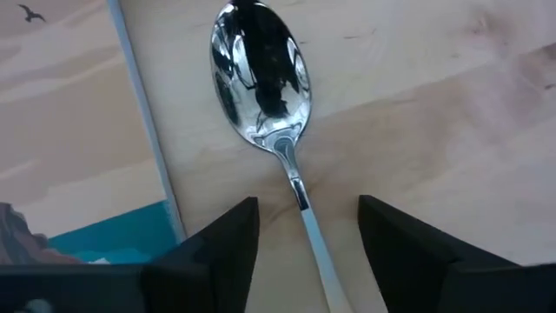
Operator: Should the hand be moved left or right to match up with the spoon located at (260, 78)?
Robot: left
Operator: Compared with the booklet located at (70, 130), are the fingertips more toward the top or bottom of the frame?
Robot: bottom
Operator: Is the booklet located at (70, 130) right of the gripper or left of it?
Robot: left
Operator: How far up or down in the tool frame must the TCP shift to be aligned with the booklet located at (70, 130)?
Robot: up 29 mm
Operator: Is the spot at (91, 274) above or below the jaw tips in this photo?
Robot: below
